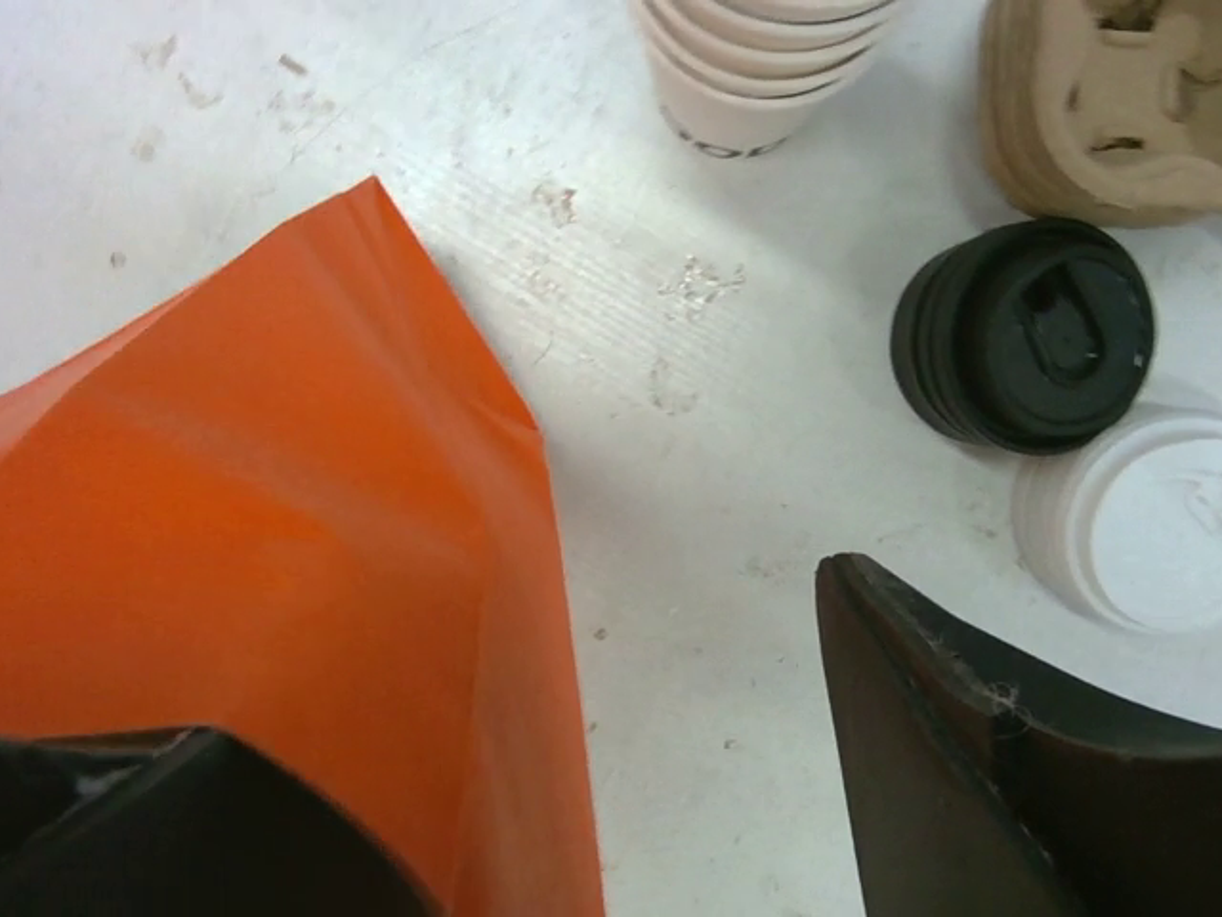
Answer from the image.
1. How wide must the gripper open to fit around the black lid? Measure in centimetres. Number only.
9.4
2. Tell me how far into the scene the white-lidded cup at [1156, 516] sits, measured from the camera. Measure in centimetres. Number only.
31.1
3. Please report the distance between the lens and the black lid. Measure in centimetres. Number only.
29.9
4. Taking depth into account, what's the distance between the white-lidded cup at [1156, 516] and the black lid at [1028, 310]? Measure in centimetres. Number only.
9.4
